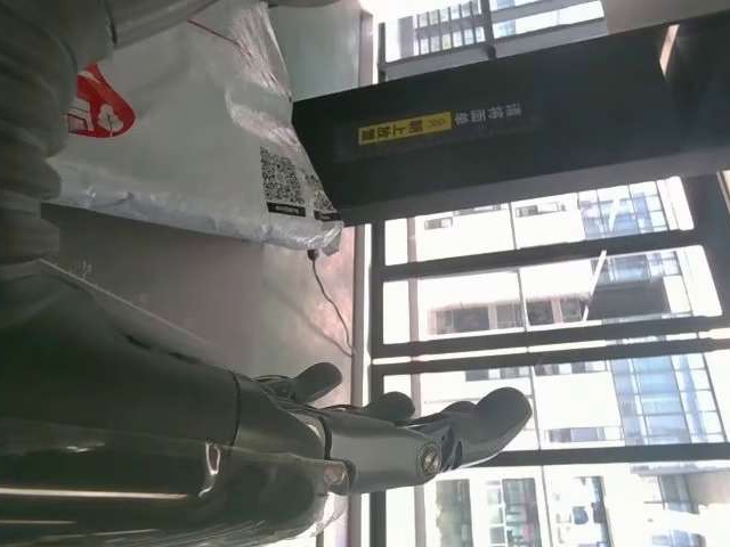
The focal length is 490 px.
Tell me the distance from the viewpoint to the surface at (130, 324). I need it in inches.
13.1
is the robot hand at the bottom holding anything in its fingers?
no, its dark fingers are open and don't seem to be holding anything.
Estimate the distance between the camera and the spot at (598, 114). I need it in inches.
16.2
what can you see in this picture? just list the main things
robot hand, plastic package, black bar with a label, cable, windows
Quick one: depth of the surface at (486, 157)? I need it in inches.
16.9
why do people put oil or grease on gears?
it cuts down friction so the gears turn smoothly and wear out more slowly.
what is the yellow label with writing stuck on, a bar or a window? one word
bar
